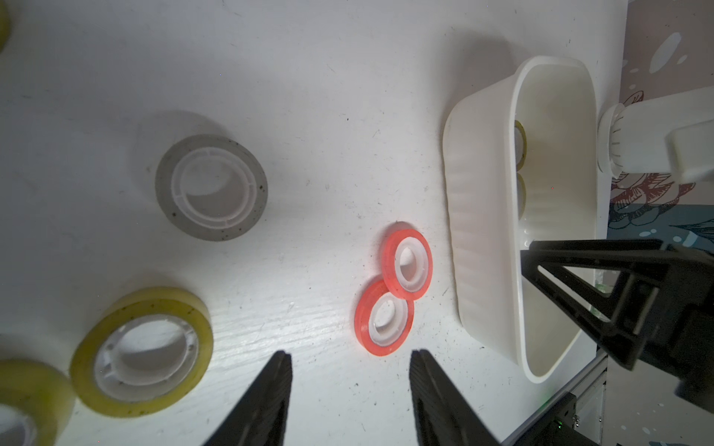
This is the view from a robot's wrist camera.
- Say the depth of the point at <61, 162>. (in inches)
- The camera is 4.0 in from the point at <61, 162>.
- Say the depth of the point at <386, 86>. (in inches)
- The camera is 7.3 in from the point at <386, 86>.
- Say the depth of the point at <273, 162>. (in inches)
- The camera is 5.8 in from the point at <273, 162>.
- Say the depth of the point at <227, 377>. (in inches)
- The camera is 5.5 in from the point at <227, 377>.
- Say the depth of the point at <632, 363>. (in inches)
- The camera is 5.5 in from the point at <632, 363>.
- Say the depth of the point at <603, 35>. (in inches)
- The camera is 16.6 in from the point at <603, 35>.
